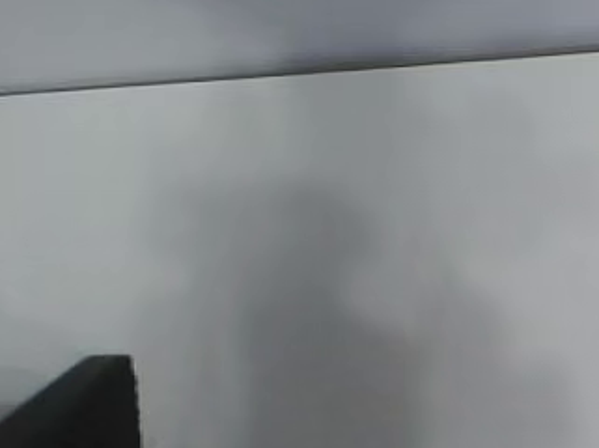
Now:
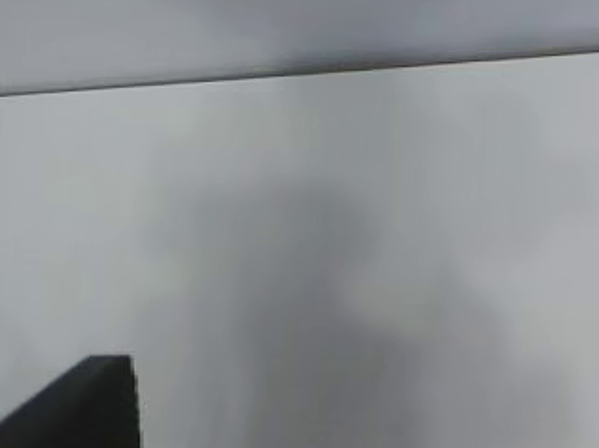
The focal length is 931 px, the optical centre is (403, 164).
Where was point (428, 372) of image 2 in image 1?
[425, 372]
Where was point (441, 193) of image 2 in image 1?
[439, 192]
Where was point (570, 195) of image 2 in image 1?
[568, 194]
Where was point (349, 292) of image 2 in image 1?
[347, 291]
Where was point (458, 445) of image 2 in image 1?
[455, 445]
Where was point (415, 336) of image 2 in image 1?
[412, 336]
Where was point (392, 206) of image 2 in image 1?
[390, 205]
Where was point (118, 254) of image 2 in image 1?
[116, 254]
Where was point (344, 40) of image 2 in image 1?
[343, 39]
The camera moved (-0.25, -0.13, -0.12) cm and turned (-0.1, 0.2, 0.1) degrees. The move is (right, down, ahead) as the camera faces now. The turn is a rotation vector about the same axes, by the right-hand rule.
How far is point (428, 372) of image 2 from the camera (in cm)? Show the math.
Match in image 1: (425, 372)
Lens distortion: small
Corrected for the turn = (425, 372) rotated by (0.1, -0.2, -0.1) degrees = (422, 370)
Disparity in x = 422 - 428 = -6 px, too small to triangulate
Depth ~ 43.4 cm
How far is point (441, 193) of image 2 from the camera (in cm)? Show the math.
Match in image 1: (439, 192)
Lens distortion: small
Corrected for the turn = (439, 192) rotated by (0.1, -0.2, -0.1) degrees = (436, 190)
Disparity in x = 436 - 441 = -5 px, too small to triangulate
Depth ~ 47.8 cm
